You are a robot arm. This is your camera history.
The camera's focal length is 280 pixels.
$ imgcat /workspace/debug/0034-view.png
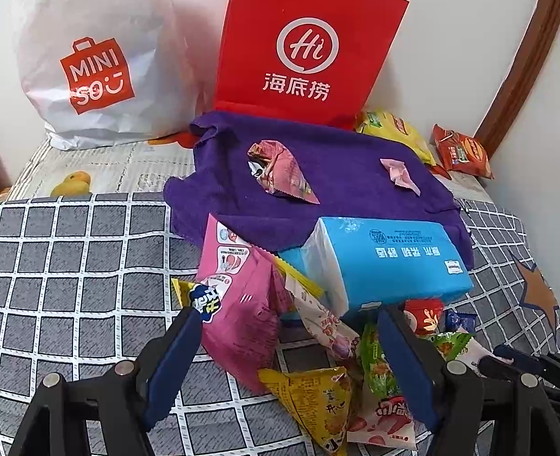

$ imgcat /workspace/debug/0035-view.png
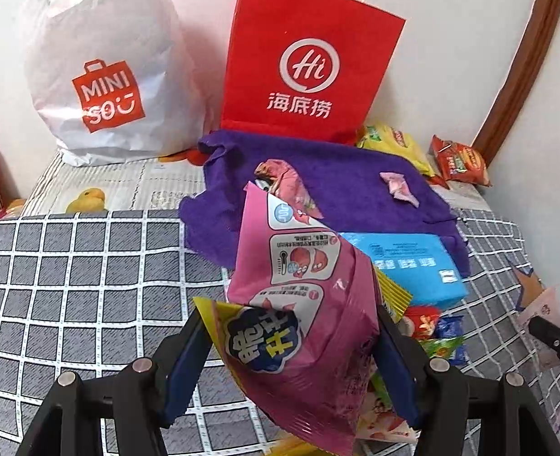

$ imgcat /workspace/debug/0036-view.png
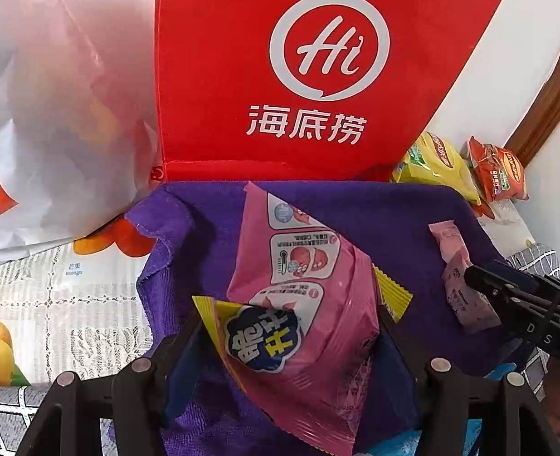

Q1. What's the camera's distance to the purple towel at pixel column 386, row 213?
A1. 0.277 m

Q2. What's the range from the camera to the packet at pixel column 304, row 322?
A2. 0.094 m

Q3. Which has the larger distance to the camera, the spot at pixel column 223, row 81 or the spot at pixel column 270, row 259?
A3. the spot at pixel column 223, row 81

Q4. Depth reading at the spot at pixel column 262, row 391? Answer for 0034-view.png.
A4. 0.180 m

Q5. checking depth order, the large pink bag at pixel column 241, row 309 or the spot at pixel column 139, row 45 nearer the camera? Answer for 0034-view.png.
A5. the large pink bag at pixel column 241, row 309

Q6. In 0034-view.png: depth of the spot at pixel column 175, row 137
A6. 0.368 m

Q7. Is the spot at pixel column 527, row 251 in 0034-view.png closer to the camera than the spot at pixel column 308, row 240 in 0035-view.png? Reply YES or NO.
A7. NO

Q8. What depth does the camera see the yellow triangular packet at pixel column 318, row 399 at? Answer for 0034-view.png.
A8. 0.147 m

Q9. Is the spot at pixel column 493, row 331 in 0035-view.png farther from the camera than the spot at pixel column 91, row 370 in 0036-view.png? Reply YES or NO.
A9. YES

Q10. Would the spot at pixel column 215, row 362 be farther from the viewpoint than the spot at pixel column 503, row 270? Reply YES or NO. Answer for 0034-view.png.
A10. NO

